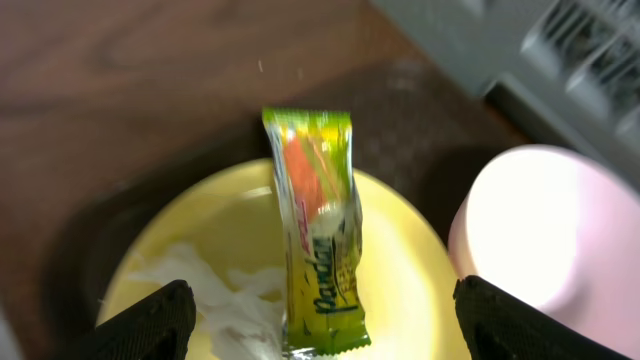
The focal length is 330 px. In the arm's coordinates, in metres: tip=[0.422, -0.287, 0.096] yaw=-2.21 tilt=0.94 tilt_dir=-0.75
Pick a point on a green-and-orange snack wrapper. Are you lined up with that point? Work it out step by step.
Green-and-orange snack wrapper: at (310, 134)
Going straight down, the gripper lands at: (300, 314)
Offset right in the picture: about 0.001 m
Offset up in the picture: about 0.097 m
Picture right, in the arm's axes = (cos(yaw), sin(yaw)) = (cos(-2.21), sin(-2.21)) = (-0.597, -0.803)
Picture up, in the arm's axes = (-sin(yaw), cos(yaw)) = (0.803, -0.597)
Move = offset right * picture right + offset up * picture up = 0.001 * (-0.597, -0.803) + 0.097 * (0.803, -0.597) = (0.077, -0.059) m
Target = tip + move = (0.422, -0.287) + (0.077, -0.059) = (0.499, -0.346) m
Distance to move = sqrt(0.077^2 + (-0.059)^2) = 0.097 m
Lined up (within 0.02 m)? 0.097 >= 0.02, so no
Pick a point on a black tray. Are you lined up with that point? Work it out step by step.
Black tray: at (427, 135)
Going straight down, the gripper lands at: (300, 314)
Offset right in the picture: about 0.094 m
Offset up in the picture: about 0.131 m
Picture right, in the arm's axes = (cos(yaw), sin(yaw)) = (cos(-2.21), sin(-2.21)) = (-0.597, -0.803)
Picture up, in the arm's axes = (-sin(yaw), cos(yaw)) = (0.803, -0.597)
Move = offset right * picture right + offset up * picture up = 0.094 * (-0.597, -0.803) + 0.131 * (0.803, -0.597) = (0.049, -0.154) m
Target = tip + move = (0.422, -0.287) + (0.049, -0.154) = (0.471, -0.441) m
Distance to move = sqrt(0.049^2 + (-0.154)^2) = 0.162 m
Lined up (within 0.02 m)? 0.162 >= 0.02, so no
